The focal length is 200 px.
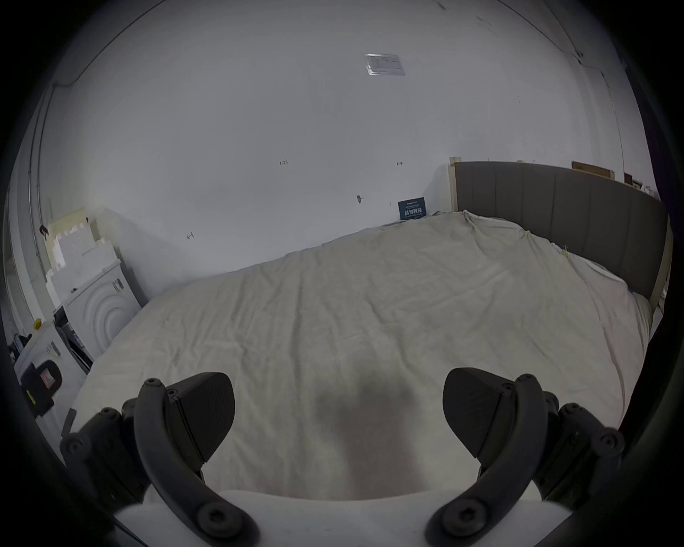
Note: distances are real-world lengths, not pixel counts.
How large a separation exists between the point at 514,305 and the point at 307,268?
0.693 metres

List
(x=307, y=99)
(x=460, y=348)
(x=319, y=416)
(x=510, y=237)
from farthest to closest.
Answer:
1. (x=307, y=99)
2. (x=510, y=237)
3. (x=460, y=348)
4. (x=319, y=416)

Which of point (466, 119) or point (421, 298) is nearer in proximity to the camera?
point (421, 298)

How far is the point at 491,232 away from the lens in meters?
0.670

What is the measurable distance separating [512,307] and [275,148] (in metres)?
1.131

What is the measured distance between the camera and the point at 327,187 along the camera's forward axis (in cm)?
99.2

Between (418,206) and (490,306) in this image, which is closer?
(490,306)

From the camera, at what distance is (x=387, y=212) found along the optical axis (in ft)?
3.628

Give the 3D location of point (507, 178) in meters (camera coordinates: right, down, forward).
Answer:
(0.708, -0.410, 0.612)

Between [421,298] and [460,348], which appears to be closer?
[460,348]

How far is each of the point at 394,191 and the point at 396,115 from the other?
453 mm

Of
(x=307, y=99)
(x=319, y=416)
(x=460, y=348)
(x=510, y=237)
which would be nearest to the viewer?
(x=319, y=416)

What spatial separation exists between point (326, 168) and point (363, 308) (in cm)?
79.1

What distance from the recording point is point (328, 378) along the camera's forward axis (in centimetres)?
33.4

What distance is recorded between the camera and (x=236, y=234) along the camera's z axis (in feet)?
3.284

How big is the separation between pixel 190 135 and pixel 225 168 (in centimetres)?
31.8

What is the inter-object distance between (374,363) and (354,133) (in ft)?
3.434

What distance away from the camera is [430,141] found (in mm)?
948

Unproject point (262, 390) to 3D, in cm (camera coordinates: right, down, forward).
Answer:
(-15.2, 22.0, 32.5)

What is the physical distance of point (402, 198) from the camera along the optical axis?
3.555 ft

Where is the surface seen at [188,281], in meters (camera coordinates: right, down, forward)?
(-0.971, 0.049, 1.039)

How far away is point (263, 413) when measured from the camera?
0.281 meters

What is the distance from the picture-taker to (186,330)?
1.770 ft
